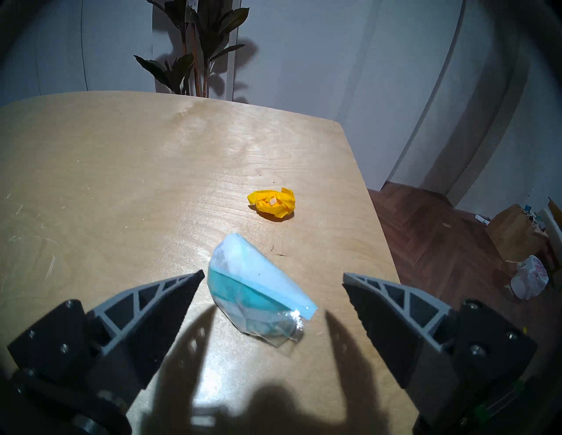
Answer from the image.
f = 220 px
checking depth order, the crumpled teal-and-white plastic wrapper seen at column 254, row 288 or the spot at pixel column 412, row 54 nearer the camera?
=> Looks like the crumpled teal-and-white plastic wrapper seen at column 254, row 288.
